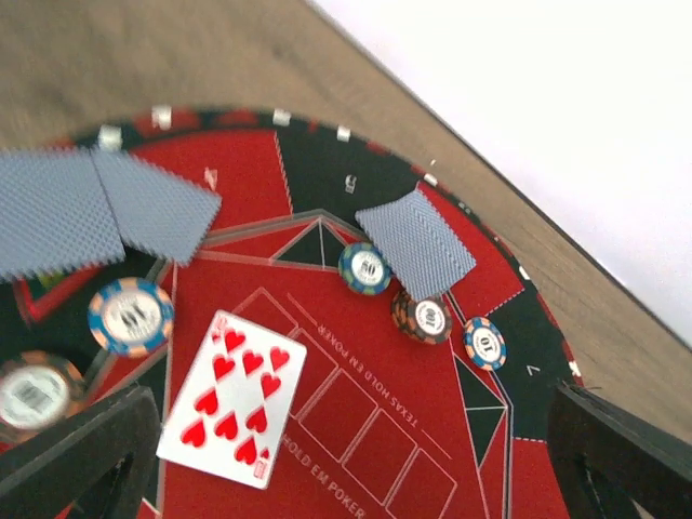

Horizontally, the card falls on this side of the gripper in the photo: left
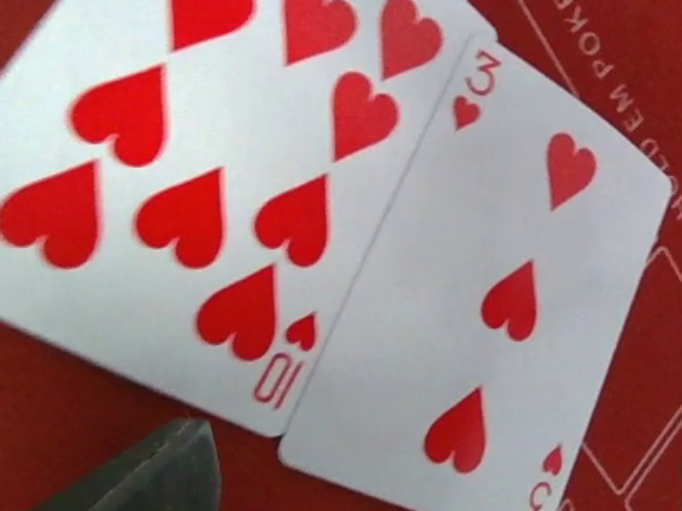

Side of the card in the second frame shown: right.
